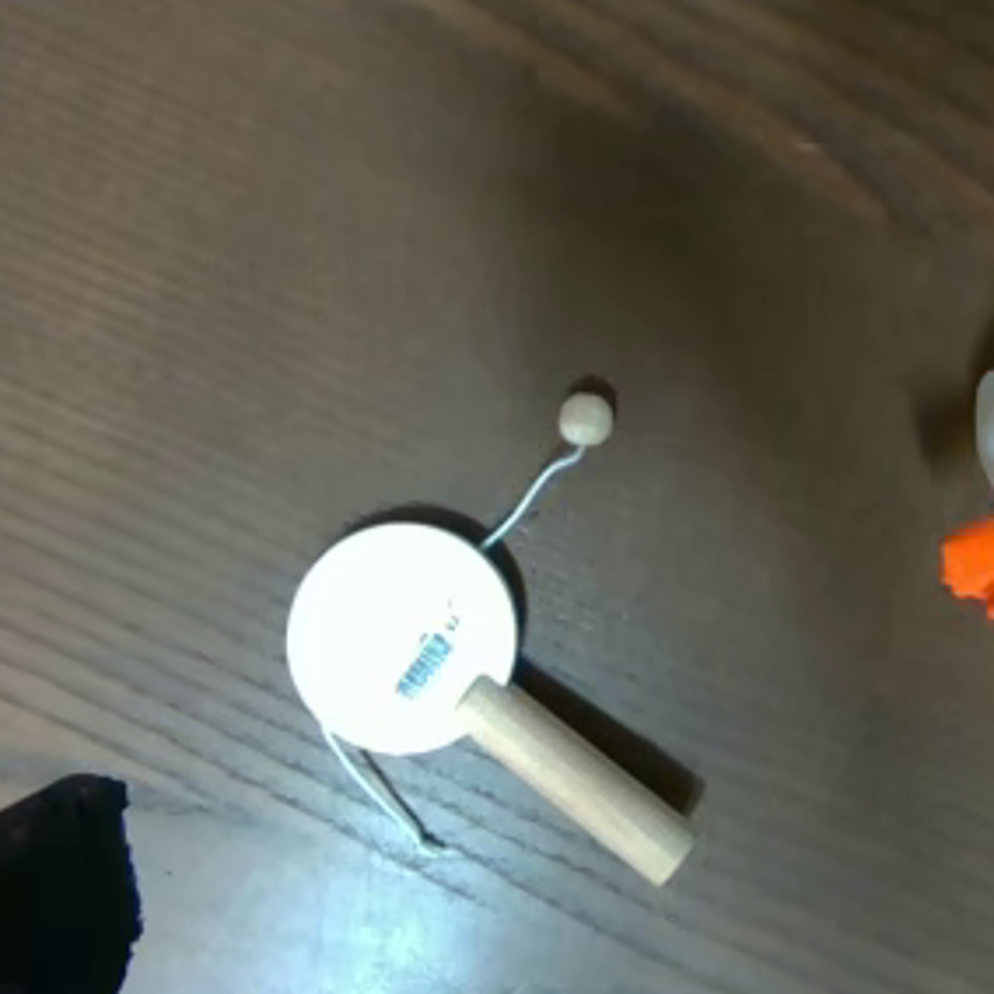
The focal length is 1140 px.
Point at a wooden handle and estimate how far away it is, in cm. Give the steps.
Pixel: (530, 740)
Opposite edges: (467, 690), (680, 861)
Size in pixels = √((680 - 467)² + (861 - 690)²) = 273 px
Actual size ≈ 5.9 cm
Distance from the camera = focal length · actual size / size in pixels = 1140 · 5.9 / 273 = 24.6 cm
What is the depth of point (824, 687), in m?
0.264
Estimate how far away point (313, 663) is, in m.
0.249
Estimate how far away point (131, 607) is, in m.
0.255
